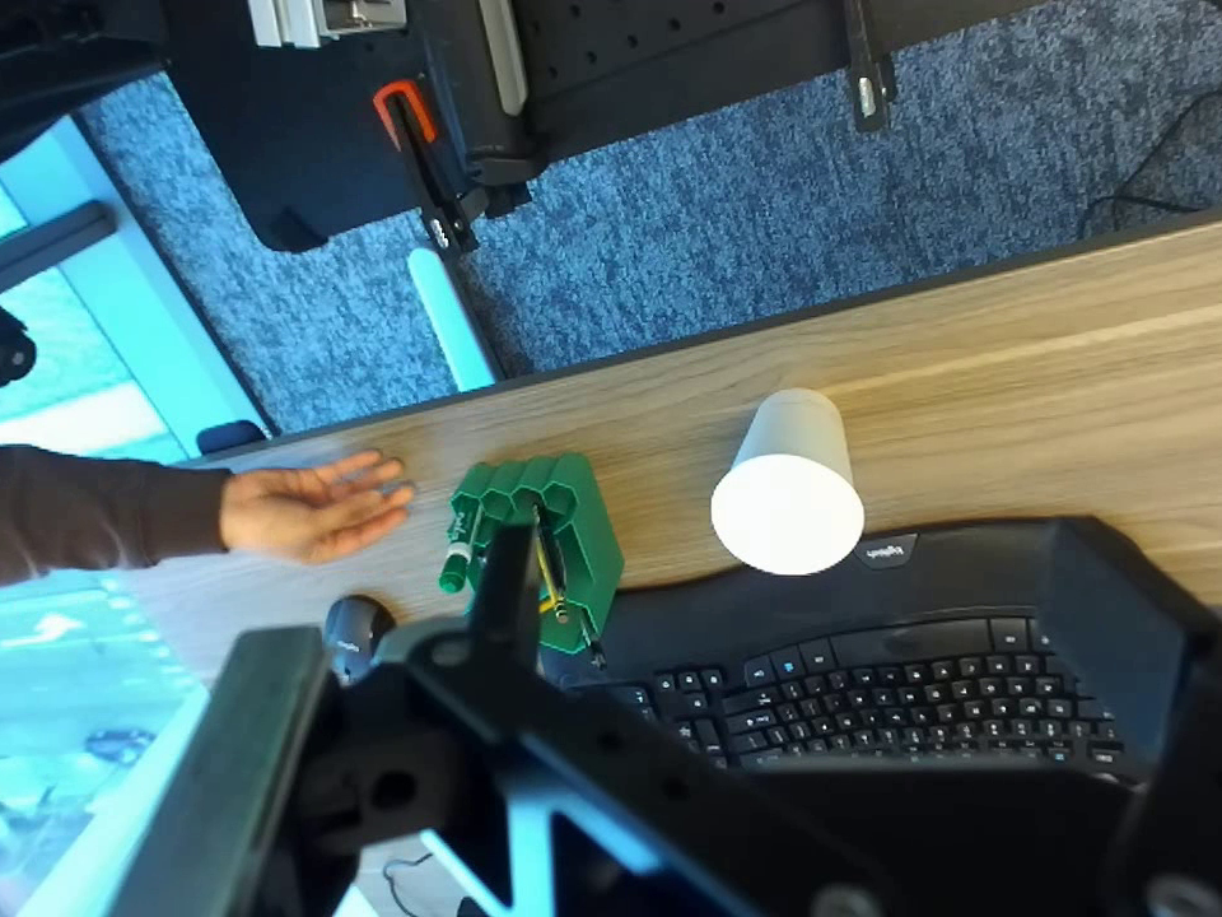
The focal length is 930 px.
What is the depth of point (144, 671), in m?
2.148
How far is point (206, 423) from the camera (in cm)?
174.1
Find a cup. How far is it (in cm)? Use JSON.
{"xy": [788, 511], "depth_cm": 55.6}
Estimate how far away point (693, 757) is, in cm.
9.0
